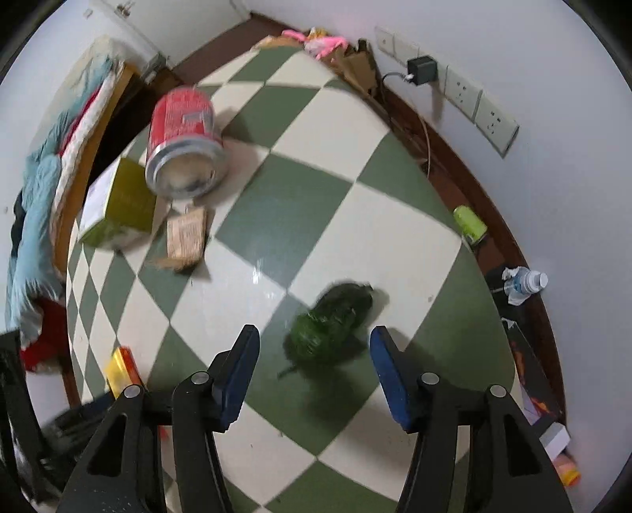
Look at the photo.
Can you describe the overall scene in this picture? A black gripper with blue tips reaches over a table covered in a green and white checkered pattern. A shiny dark green vegetable sits near the gripper, with a red and silver can, a green and white box and a small brown packet farther back. Bedding is visible to the left, and a row of wall sockets and some clutter on the floor are to the right.
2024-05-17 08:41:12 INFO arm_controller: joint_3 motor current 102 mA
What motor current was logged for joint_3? 102 mA
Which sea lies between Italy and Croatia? The Adriatic Sea
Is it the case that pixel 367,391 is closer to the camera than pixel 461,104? Yes
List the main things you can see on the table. Green vegetable, can, box, brown packet, red and yellow packet
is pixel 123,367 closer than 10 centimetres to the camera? No
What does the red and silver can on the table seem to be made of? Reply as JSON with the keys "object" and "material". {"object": "can", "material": "metal"}
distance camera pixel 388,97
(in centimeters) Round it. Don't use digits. Fifty-nine centimetres
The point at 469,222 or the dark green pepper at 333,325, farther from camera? The point at 469,222
